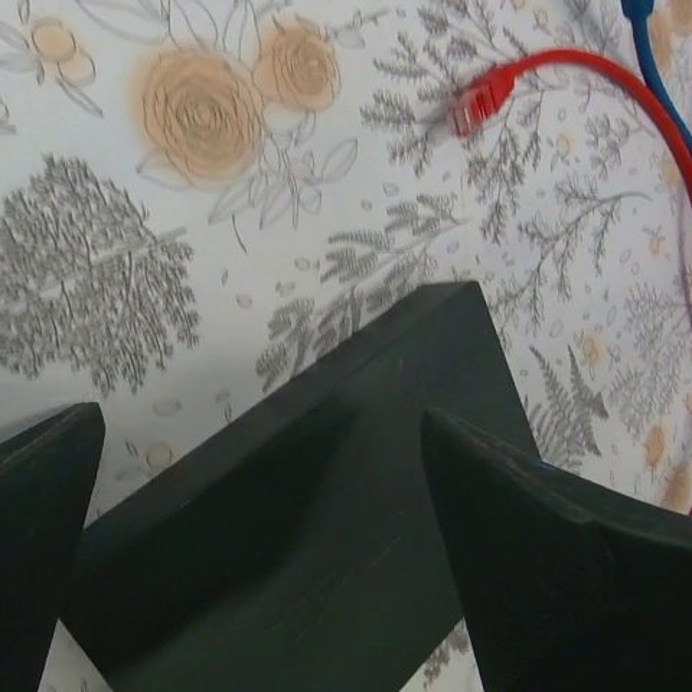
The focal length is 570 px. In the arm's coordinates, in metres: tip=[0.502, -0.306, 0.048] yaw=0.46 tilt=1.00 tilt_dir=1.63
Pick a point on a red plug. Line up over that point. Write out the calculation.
Red plug: pixel (485, 97)
Going straight down, the gripper lands at: (216, 410)
Error right in the picture ≈ 0.098 m
Error up in the picture ≈ 0.112 m
Picture right, in the arm's axes = (cos(yaw), sin(yaw)) = (cos(0.46), sin(0.46)) = (0.896, 0.444)
Picture up, in the arm's axes = (-sin(yaw), cos(yaw)) = (-0.444, 0.896)
Move = error right × picture right + error up × picture up = 0.098 × (0.896, 0.444) + 0.112 × (-0.444, 0.896) = (0.038, 0.144) m
Target = tip + move = (0.502, -0.306) + (0.038, 0.144) = (0.540, -0.162) m
Distance to move = √(0.038² + 0.144²) = 0.149 m
Lined up before moving (within 0.02 m)? 0.149 ≥ 0.02, so no
